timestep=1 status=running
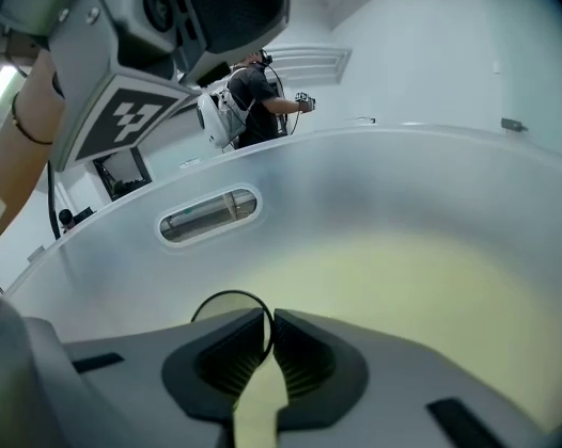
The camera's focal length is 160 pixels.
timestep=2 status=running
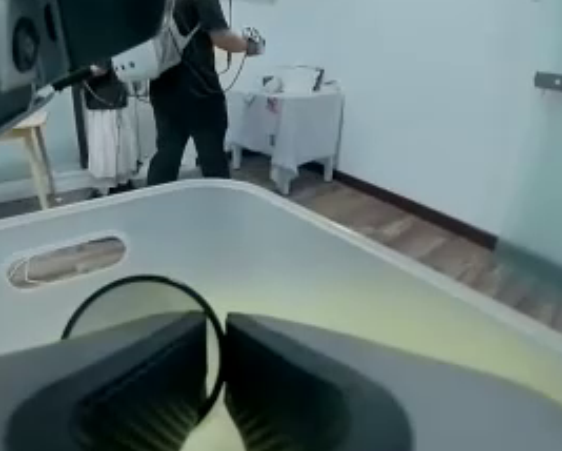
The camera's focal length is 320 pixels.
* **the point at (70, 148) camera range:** 1.99 m
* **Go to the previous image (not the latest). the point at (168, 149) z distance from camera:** 1.90 m
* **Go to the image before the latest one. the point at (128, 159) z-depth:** 1.78 m
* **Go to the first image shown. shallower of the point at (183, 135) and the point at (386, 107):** the point at (386, 107)
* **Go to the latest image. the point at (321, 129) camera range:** 2.15 m
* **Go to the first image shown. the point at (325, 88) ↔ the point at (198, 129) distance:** 1.86 m
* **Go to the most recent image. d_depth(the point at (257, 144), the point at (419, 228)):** 0.32 m
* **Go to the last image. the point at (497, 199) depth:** 1.58 m
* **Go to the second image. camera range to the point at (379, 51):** 1.79 m
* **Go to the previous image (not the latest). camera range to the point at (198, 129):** 1.88 m
